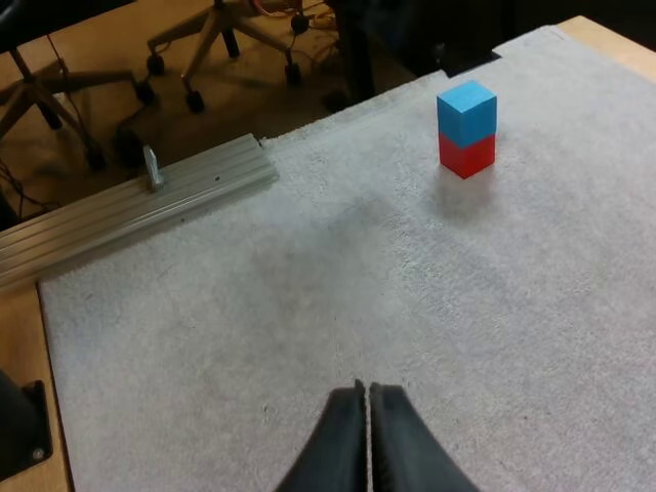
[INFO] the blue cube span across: 57 millimeters
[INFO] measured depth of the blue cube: 549 millimeters
